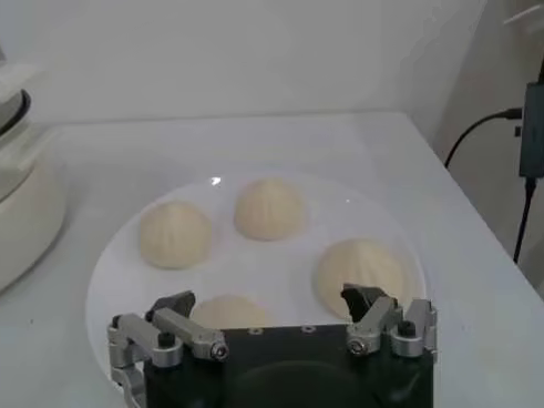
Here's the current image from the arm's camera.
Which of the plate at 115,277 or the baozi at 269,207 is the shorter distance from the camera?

plate

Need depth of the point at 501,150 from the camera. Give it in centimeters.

68.7

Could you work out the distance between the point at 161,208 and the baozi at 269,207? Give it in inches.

4.8

